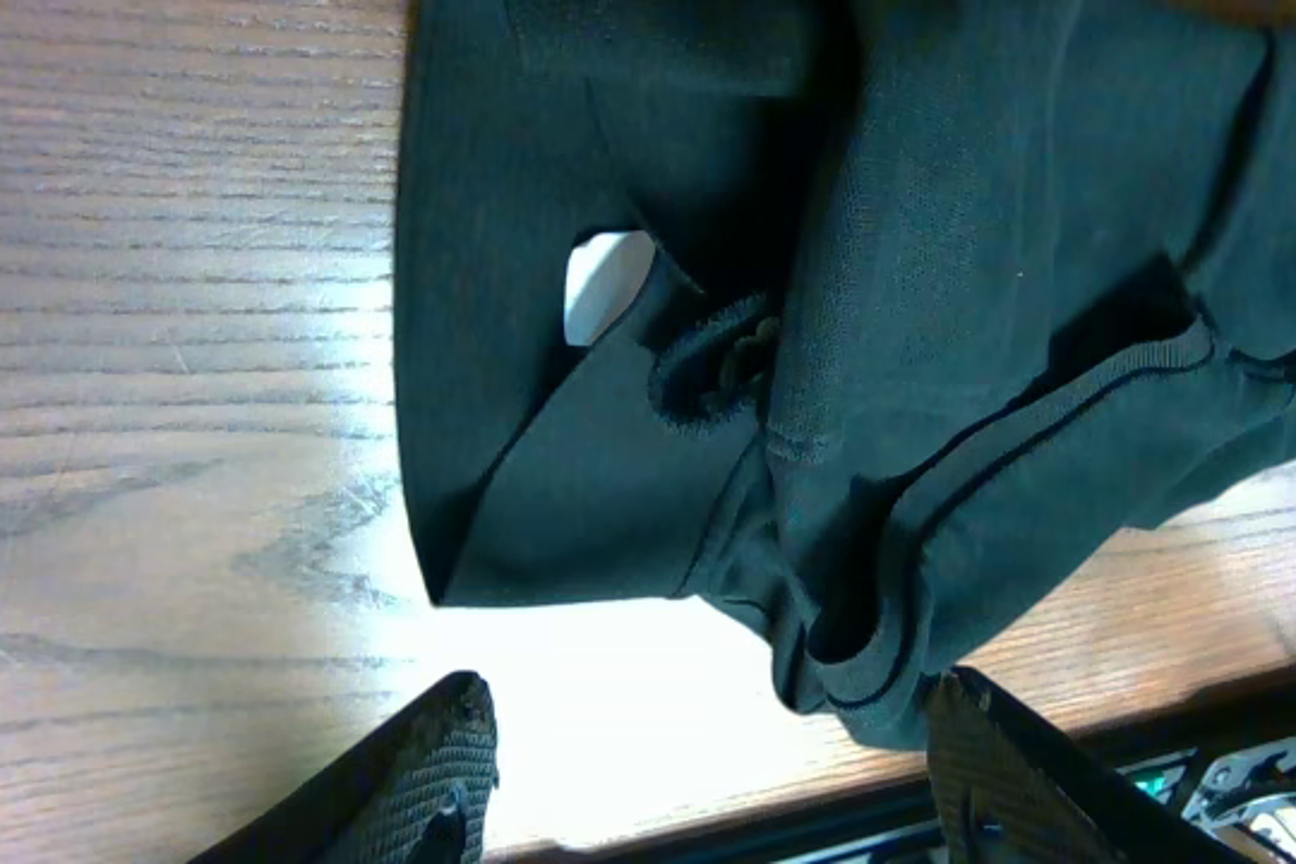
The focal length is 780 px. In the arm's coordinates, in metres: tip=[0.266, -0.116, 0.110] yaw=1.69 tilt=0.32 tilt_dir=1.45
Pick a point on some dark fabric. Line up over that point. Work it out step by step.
Dark fabric: pixel (1062, 277)
Going straight down, the gripper lands at: (567, 335)
Error right in the picture: about 0.141 m
Error up in the picture: about 0.003 m
Picture right, in the arm's axes = (cos(yaw), sin(yaw)) = (cos(1.69), sin(1.69)) = (-0.119, 0.993)
Picture up, in the arm's axes = (-sin(yaw), cos(yaw)) = (-0.993, -0.119)
Move = error right * picture right + error up * picture up = 0.141 * (-0.119, 0.993) + 0.003 * (-0.993, -0.119) = (-0.020, 0.140) m
Goal = tip + move = (0.266, -0.116) + (-0.020, 0.140) = (0.246, 0.024) m
Length of the move = sqrt((-0.020)^2 + 0.140^2) = 0.141 m
Lined up before the move (within 0.02 m)? 0.141 >= 0.02, so no
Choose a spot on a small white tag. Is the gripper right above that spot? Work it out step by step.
Small white tag: pixel (608, 260)
Going straight down, the gripper lands at: (567, 335)
Error right in the picture: about 0.011 m
Error up in the picture: about 0.018 m
Picture right, in the arm's axes = (cos(yaw), sin(yaw)) = (cos(1.69), sin(1.69)) = (-0.119, 0.993)
Picture up, in the arm's axes = (-sin(yaw), cos(yaw)) = (-0.993, -0.119)
Move = error right * picture right + error up * picture up = 0.011 * (-0.119, 0.993) + 0.018 * (-0.993, -0.119) = (-0.019, 0.009) m
Goal = tip + move = (0.266, -0.116) + (-0.019, 0.009) = (0.247, -0.107) m
Length of the move = sqrt((-0.019)^2 + 0.009^2) = 0.021 m
Lined up (within 0.02 m)? 0.021 >= 0.02, so no
